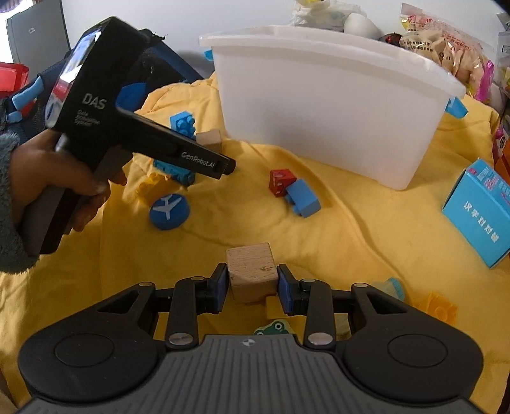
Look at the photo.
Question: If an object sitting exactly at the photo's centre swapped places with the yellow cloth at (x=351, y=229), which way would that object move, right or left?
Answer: right

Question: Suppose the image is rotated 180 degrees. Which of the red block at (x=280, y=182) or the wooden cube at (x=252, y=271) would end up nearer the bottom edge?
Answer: the red block

